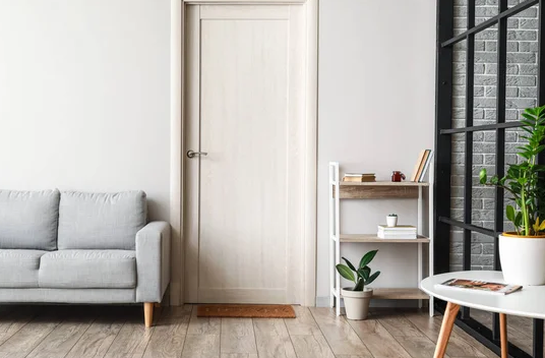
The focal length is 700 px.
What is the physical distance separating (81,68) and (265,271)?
1.81m

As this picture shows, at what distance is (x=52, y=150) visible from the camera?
462 cm

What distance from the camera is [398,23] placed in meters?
4.62

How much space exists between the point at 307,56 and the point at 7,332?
2.47 meters

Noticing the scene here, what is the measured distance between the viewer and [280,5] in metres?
4.67

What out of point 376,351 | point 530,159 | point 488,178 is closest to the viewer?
point 530,159

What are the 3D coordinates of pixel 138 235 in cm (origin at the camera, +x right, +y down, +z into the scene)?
(-76, 32, 400)

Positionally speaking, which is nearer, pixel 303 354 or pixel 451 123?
pixel 303 354

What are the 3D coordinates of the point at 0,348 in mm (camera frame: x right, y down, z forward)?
(-1375, 856, 3551)

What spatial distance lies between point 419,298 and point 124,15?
2621mm

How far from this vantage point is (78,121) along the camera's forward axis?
461 centimetres

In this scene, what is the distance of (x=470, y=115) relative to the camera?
3.99 meters

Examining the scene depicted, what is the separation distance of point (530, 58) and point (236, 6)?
1949 millimetres

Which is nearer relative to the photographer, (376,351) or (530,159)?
(530,159)

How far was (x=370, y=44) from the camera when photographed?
182 inches

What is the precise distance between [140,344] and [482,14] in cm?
297

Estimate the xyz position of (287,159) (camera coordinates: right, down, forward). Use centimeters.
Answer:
(10, -13, 470)

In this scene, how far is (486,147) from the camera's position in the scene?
4.57m

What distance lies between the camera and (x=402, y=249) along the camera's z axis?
4.66 meters

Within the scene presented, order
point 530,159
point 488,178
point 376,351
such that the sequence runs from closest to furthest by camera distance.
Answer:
point 530,159, point 376,351, point 488,178

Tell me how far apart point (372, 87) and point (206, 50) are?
1.13 meters

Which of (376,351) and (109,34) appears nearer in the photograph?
(376,351)

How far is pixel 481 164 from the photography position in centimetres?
459
